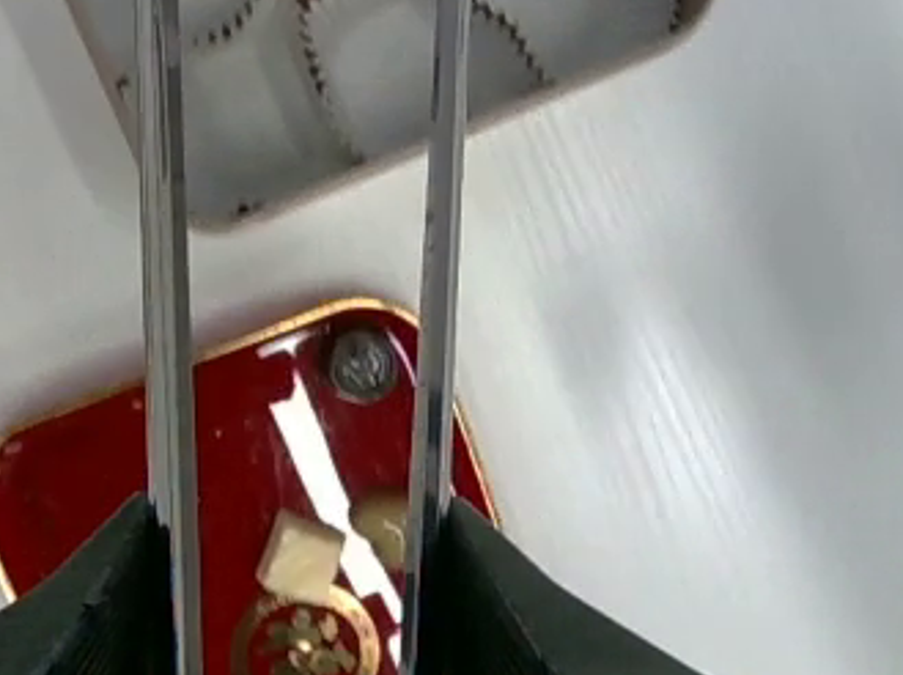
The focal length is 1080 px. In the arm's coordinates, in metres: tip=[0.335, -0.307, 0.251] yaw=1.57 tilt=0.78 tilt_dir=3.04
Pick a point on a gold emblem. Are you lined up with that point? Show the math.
Gold emblem: at (303, 659)
Going straight down, the gripper lands at: (239, 376)
Gap right in the image: about 0.022 m
Gap up in the image: about -0.105 m
Image right, in the arm's axes = (cos(yaw), sin(yaw)) = (cos(1.57), sin(1.57)) = (0.001, 1.000)
Image up, in the arm's axes = (-sin(yaw), cos(yaw)) = (-1.000, 0.001)
Move = gap right * image right + gap up * image up = 0.022 * (0.001, 1.000) + (-0.105) * (-1.000, 0.001) = (0.105, 0.022) m
New position = tip + move = (0.335, -0.307) + (0.105, 0.022) = (0.440, -0.285) m
Length of the move = sqrt(0.105^2 + 0.022^2) = 0.107 m
Lined up (within 0.02 m)? 0.107 >= 0.02, so no
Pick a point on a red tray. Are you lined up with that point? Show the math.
Red tray: at (284, 443)
Going straight down, the gripper lands at: (239, 376)
Gap right in the image: about 0.015 m
Gap up in the image: about -0.024 m
Image right, in the arm's axes = (cos(yaw), sin(yaw)) = (cos(1.57), sin(1.57)) = (0.001, 1.000)
Image up, in the arm's axes = (-sin(yaw), cos(yaw)) = (-1.000, 0.001)
Move = gap right * image right + gap up * image up = 0.015 * (0.001, 1.000) + (-0.024) * (-1.000, 0.001) = (0.024, 0.015) m
New position = tip + move = (0.335, -0.307) + (0.024, 0.015) = (0.359, -0.292) m
Length of the move = sqrt(0.024^2 + 0.015^2) = 0.028 m
Lined up (within 0.02 m)? 0.028 >= 0.02, so no
